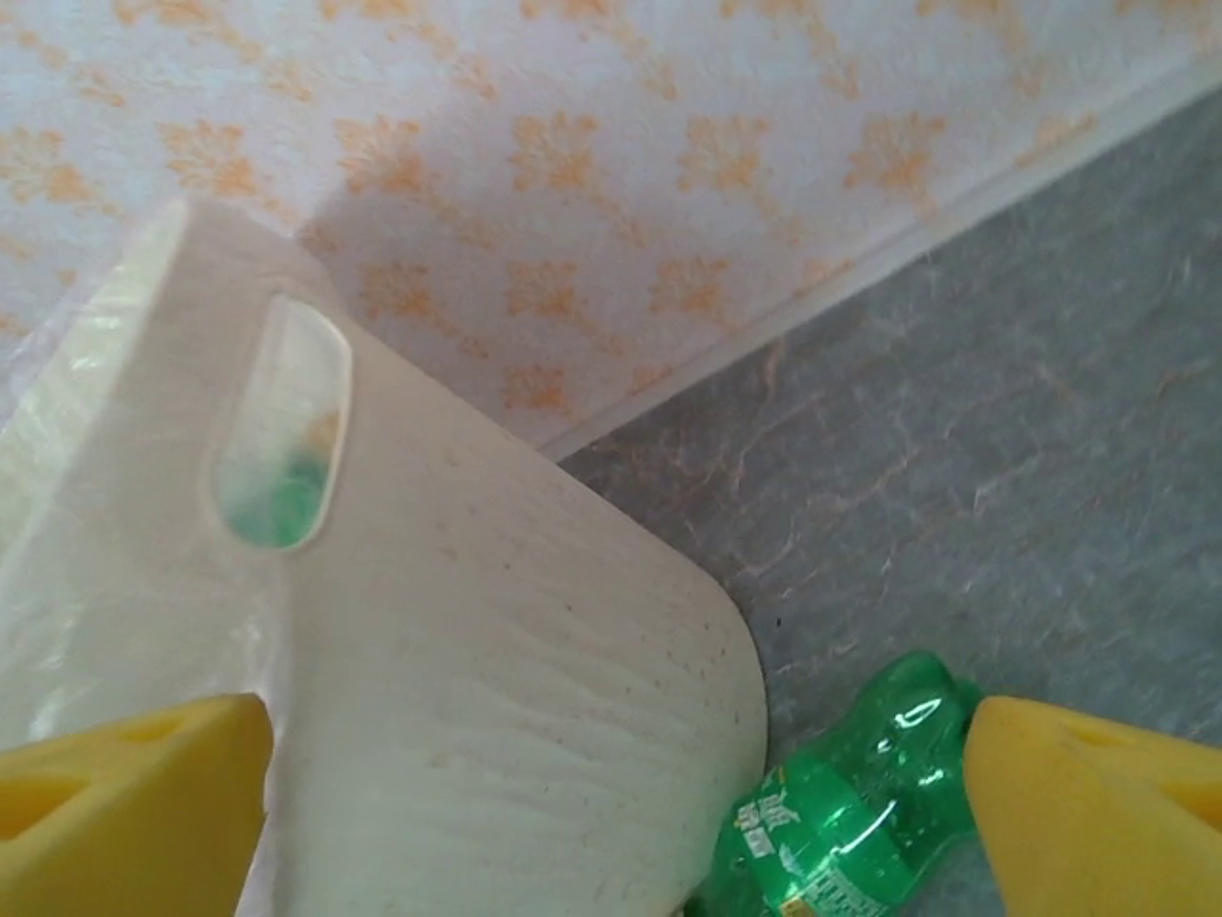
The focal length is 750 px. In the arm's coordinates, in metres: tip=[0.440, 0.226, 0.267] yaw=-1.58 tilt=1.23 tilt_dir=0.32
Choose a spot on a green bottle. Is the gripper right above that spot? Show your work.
Green bottle: at (842, 831)
Going straight down, the gripper lands at: (1141, 902)
Error right in the picture ≈ -0.069 m
Error up in the picture ≈ 0.021 m
Picture right, in the arm's axes = (cos(yaw), sin(yaw)) = (cos(-1.58), sin(-1.58)) = (-0.009, -1.000)
Picture up, in the arm's axes = (-sin(yaw), cos(yaw)) = (1.000, -0.009)
Move = error right * picture right + error up * picture up = -0.069 * (-0.009, -1.000) + 0.021 * (1.000, -0.009) = (0.022, 0.069) m
Target = tip + move = (0.440, 0.226) + (0.022, 0.069) = (0.462, 0.295) m
Distance to move = sqrt(0.022^2 + 0.069^2) = 0.072 m
Lined up (within 0.02 m)? 0.072 >= 0.02, so no
